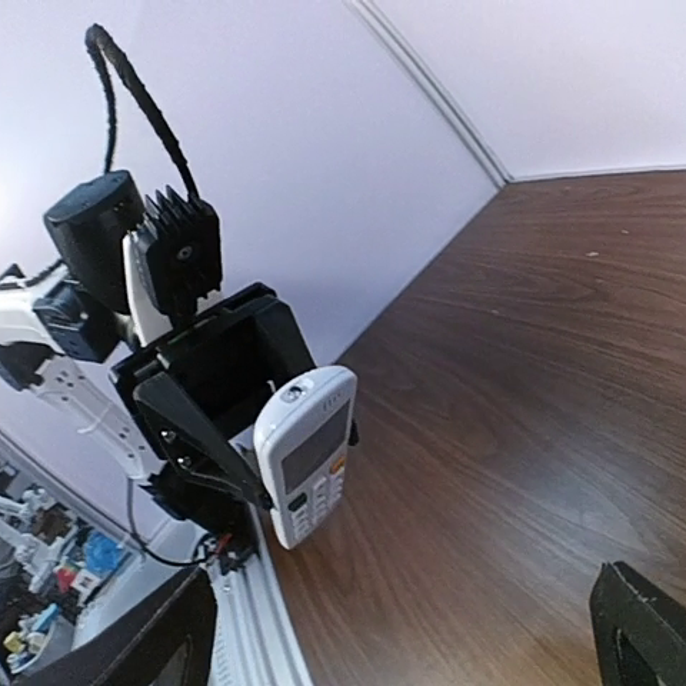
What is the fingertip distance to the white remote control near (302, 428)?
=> I'd put it at 8.6 centimetres.
